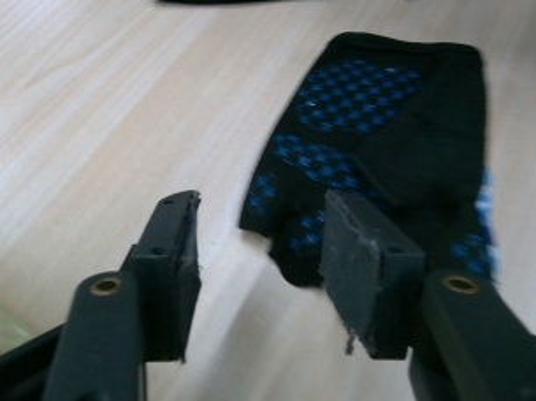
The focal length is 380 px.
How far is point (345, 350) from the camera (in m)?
0.126
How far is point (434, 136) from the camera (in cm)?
14.1
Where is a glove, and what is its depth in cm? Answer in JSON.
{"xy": [378, 136], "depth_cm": 14.7}
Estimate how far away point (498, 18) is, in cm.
19.0
